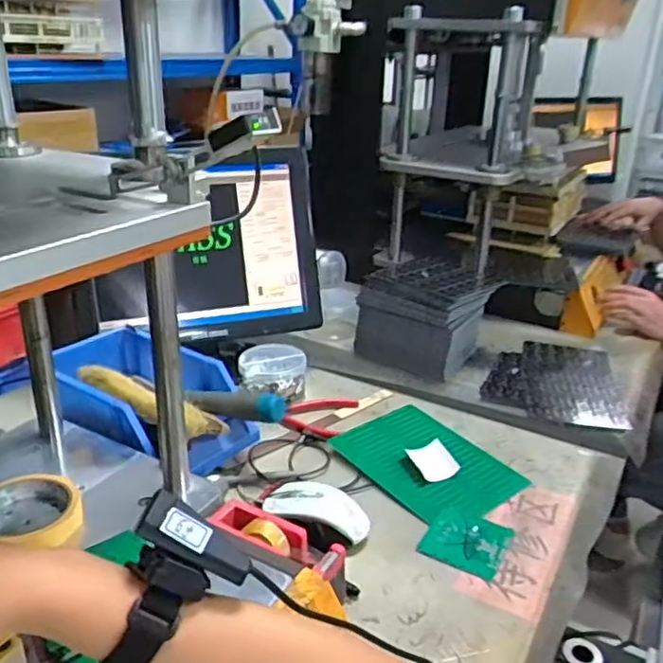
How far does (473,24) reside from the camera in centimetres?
106.1

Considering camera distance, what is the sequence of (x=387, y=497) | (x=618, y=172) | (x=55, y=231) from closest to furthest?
(x=55, y=231), (x=387, y=497), (x=618, y=172)

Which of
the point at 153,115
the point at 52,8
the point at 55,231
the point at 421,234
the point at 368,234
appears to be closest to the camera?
the point at 55,231

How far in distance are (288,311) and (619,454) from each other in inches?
20.14

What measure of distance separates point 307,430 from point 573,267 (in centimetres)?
74.0

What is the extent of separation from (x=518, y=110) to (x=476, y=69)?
179mm

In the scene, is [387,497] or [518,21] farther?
[518,21]

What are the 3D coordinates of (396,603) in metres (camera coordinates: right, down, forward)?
(0.061, 0.256, 0.617)

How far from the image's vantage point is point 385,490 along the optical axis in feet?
2.512

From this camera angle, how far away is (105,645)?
0.356 meters

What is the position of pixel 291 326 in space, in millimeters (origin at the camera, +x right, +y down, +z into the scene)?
(-62, -8, 1019)

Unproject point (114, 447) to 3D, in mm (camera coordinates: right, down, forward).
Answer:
(-238, 127, 720)

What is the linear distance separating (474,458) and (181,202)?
0.527 meters

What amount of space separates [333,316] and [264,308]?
23.5 cm

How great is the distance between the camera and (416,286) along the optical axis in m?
1.066

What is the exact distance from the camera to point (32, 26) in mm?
1760

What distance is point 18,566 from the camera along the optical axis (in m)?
0.351

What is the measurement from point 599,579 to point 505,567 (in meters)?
1.274

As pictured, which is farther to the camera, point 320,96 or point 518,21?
point 320,96

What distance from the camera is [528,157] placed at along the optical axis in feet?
4.237

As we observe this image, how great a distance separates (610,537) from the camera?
172.0 cm

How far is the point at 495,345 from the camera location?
46.24 inches
